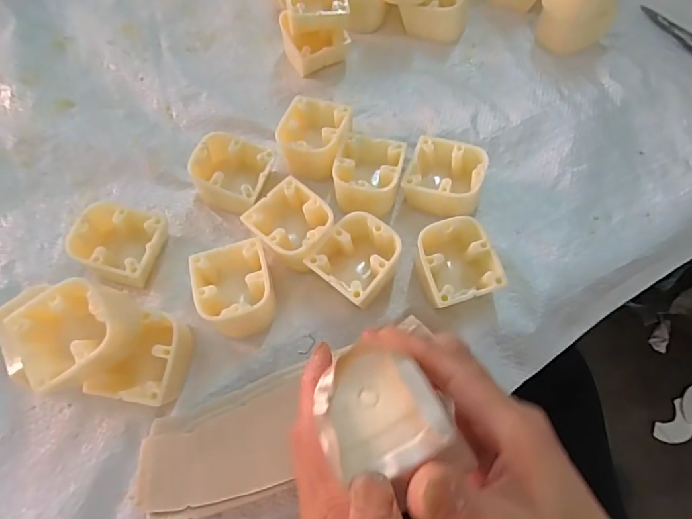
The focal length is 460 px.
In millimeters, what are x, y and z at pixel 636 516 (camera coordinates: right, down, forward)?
(575, 510, 896)

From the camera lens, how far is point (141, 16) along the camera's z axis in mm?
467

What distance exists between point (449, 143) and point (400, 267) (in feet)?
0.34

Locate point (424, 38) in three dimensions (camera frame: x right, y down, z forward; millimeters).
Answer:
(77, -214, 442)

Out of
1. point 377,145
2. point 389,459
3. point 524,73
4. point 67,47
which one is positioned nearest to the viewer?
point 389,459

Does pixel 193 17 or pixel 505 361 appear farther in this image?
pixel 193 17

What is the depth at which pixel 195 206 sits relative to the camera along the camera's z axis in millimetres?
368

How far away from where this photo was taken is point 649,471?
0.92 metres

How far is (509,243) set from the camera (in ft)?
1.12

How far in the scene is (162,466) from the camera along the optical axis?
258mm

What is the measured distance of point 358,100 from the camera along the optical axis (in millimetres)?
410

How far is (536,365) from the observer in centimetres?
32.2

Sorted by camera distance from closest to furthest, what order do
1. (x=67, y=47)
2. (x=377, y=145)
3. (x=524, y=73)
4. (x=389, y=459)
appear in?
(x=389, y=459) → (x=377, y=145) → (x=524, y=73) → (x=67, y=47)

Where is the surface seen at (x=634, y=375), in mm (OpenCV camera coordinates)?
(632, 253, 992)

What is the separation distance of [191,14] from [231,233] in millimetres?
262

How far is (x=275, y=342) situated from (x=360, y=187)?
0.12 m

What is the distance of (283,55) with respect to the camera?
43.8cm

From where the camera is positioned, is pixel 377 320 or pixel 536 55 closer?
pixel 377 320

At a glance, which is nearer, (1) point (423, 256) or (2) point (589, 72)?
(1) point (423, 256)

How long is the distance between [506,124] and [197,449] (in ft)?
1.09

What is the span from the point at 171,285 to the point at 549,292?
0.27m

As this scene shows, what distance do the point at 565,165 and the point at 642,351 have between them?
0.85 m

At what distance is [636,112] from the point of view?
0.39m
